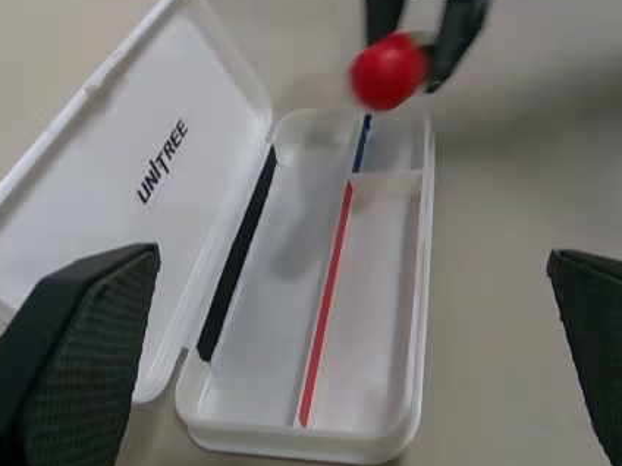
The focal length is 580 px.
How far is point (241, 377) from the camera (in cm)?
24.1
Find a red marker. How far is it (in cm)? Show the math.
Location: (386, 72)
Edges: (357, 95), (419, 48)
Apparent span = √((419 − 357)² + (95 − 48)²) = 78 px
Physical span ≈ 2.9 cm
Distance from the camera = focal length × physical span / apparent span = 580 × 2.9 / 78 = 21.6 cm
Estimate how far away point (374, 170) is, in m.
0.304
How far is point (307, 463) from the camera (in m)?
0.210
